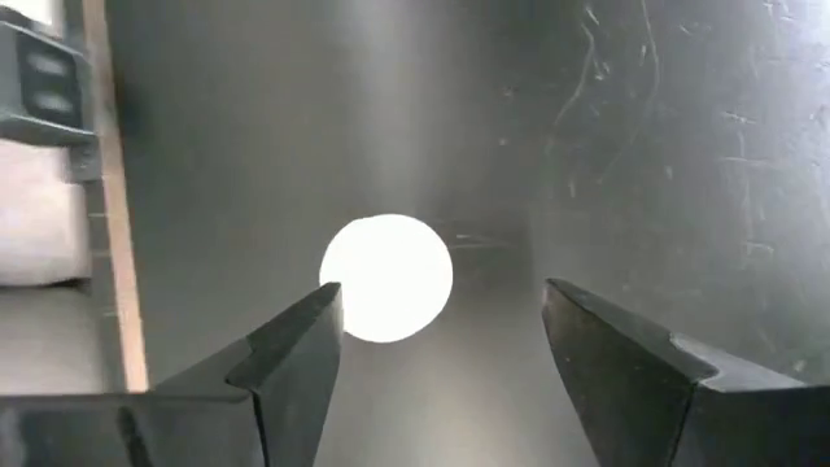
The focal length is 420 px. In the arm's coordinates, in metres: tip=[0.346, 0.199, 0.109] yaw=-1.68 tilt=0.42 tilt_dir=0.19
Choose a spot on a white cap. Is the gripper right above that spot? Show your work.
White cap: at (387, 278)
Going straight down, the gripper lands at: (462, 275)
Offset right in the picture ~ -0.025 m
Offset up in the picture ~ 0.003 m
Picture right, in the arm's axes = (cos(yaw), sin(yaw)) = (cos(-1.68), sin(-1.68)) = (-0.109, -0.994)
Picture up, in the arm's axes = (-sin(yaw), cos(yaw)) = (0.994, -0.109)
Move = offset right * picture right + offset up * picture up = -0.025 * (-0.109, -0.994) + 0.003 * (0.994, -0.109) = (0.006, 0.025) m
Goal = tip + move = (0.346, 0.199) + (0.006, 0.025) = (0.352, 0.224) m
Distance to move = sqrt(0.006**2 + 0.025**2) = 0.026 m
Lined up (within 0.02 m)? 0.026 >= 0.02, so no
